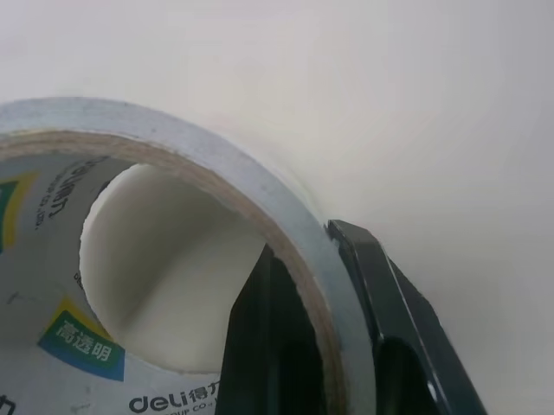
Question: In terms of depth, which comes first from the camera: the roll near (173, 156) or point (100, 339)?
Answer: The roll near (173, 156).

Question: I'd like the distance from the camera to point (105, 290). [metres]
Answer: Around 0.095 m.

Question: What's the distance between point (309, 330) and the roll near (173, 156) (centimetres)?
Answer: Around 3.8 cm.

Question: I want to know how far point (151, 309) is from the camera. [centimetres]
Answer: Around 9.8 cm.

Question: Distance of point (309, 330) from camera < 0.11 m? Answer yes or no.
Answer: Yes.

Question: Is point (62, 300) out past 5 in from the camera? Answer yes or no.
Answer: No.

